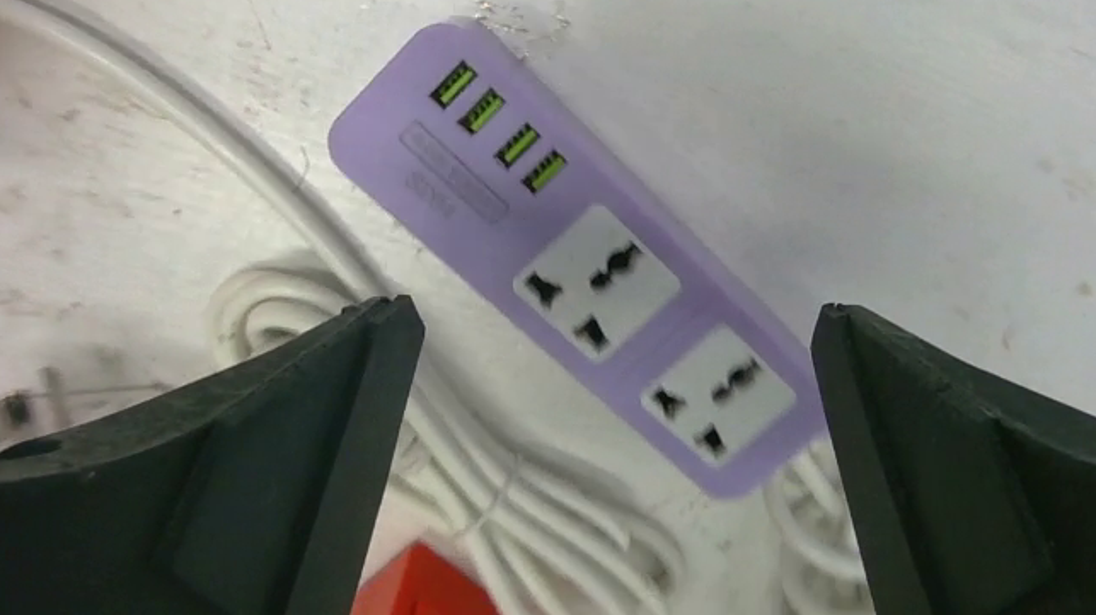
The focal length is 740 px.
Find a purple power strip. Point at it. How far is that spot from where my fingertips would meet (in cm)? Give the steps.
Where the fingertips would meet: at (612, 309), depth ≈ 14.9 cm
Purple power strip: at (513, 193), depth ≈ 19.2 cm
Forward = object depth − fingertip depth = 19.2 − 14.9 = 4.3 cm
Right of the fingertips ≈ -2.6 cm
Down from the fingertips ≈ -2.5 cm
Straight-line distance = √(forward² + right² + down²) = √(4.3² + (-2.6)² + (-2.5)²) = 5.6 cm
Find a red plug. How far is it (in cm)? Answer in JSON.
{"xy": [418, 595], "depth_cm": 23.7}
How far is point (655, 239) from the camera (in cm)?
19.8
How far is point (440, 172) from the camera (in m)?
0.189
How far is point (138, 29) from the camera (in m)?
0.203
